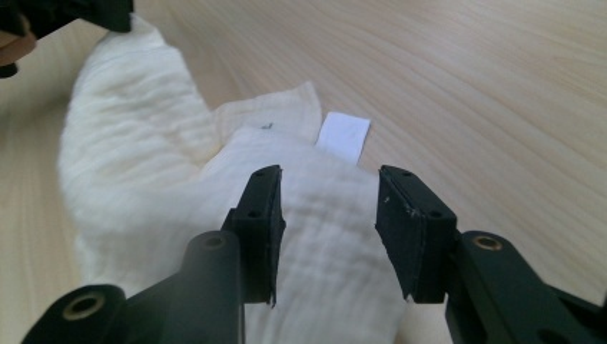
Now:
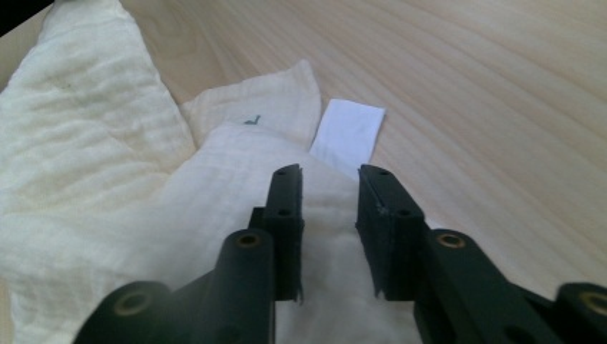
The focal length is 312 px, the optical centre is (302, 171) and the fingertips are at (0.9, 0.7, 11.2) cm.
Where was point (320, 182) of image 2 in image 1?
[328, 179]
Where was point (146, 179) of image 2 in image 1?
[184, 167]
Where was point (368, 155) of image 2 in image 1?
[358, 155]
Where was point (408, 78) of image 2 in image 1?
[388, 98]
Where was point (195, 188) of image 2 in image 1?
[224, 175]
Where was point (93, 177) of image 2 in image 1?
[147, 163]
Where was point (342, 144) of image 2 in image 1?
[338, 146]
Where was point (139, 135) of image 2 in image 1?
[177, 134]
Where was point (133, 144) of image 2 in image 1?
[172, 140]
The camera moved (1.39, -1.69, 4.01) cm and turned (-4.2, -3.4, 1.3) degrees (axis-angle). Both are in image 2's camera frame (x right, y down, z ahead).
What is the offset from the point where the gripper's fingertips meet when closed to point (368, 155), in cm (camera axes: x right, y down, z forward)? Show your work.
Match in image 1: (358, 155)
Lens distortion: small
With the camera's turn undone = (358, 155) rotated by (4.2, 3.4, -1.3) degrees = (377, 130)
Shift in y = 130 − 155 = -25 px
Pixels from centre = 130 − 171 = -41 px
Depth = (focal length × move down − pixels from centre × move ahead) ÷ shift = (312 × (-1.69) − (-41) × 4.01) ÷ (-25) = (-527.28 − (-164.41)) ÷ (-25) = -362.87 ÷ (-25) = 14.5 cm
Right of the camera = (x − centre x) × depth ÷ focal length = (368 − 302) × 14.5 ÷ 312 = 3.1 cm
Down from the camera = (y − centre y) × depth ÷ focal length = (155 − 171) × 14.5 ÷ 312 = -0.7 cm
From the fingertips = (right, down, depth) − fingertips = (3.1, -0.7, 14.5) − (0.9, 0.7, 11.2) = (2.2, -1.4, 3.3) cm
Between the fingers? no
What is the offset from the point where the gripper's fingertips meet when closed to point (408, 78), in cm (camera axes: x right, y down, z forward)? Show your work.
Match in image 1: (388, 98)
Lens distortion: small
With the camera's turn undone = (388, 98) rotated by (4.2, 3.4, -1.3) degrees = (408, 70)
Shift in y = 70 − 78 = -8 px, too small to triangulate
Estimated depth ≈ 15.6 cm
Right of the camera = (x − centre x) × depth ÷ focal length = (408 − 302) × 15.6 ÷ 312 = 5.3 cm
Down from the camera = (y − centre y) × depth ÷ focal length = (78 − 171) × 15.6 ÷ 312 = -4.6 cm
From the fingertips = (right, down, depth) − fingertips = (5.3, -4.6, 15.6) − (0.9, 0.7, 11.2) = (4.4, -5.3, 4.4) cm
Between the fingers? no
